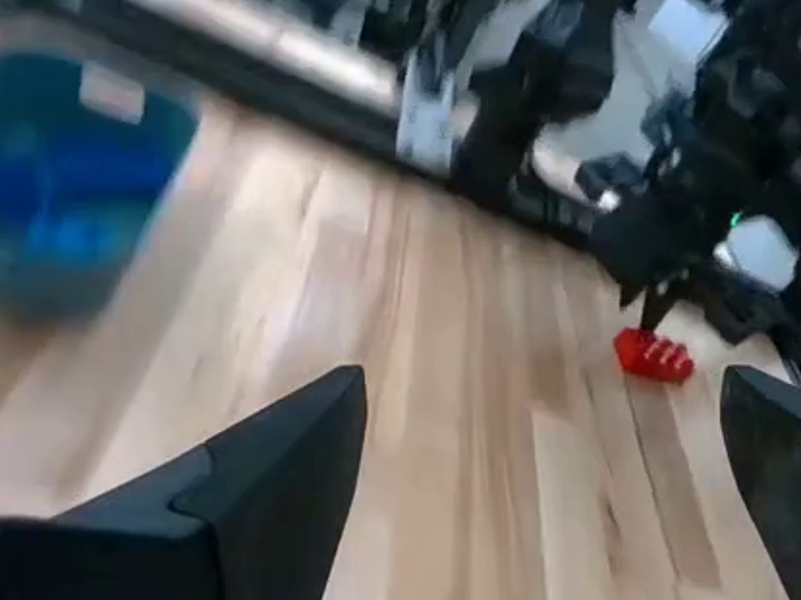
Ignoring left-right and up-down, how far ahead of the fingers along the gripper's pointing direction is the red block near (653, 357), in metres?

The forward distance from the fingertips along the gripper's axis to the red block near (653, 357) is 0.355m.

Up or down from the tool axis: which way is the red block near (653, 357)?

For pointing at the red block near (653, 357), the required vertical shift in the end effector's frame is down.

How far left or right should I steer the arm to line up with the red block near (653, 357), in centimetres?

Compared with the fingertips, the red block near (653, 357) sits off to the side by 11.7cm to the right.

